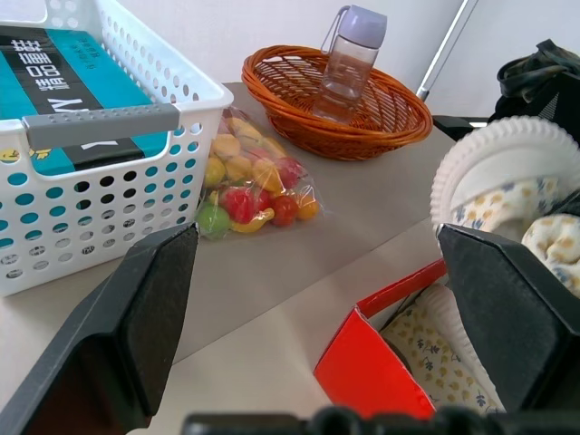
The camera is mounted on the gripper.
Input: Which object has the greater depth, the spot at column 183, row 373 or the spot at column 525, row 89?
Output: spot at column 525, row 89
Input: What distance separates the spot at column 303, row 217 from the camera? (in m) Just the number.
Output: 0.338
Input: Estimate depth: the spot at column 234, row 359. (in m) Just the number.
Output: 0.227
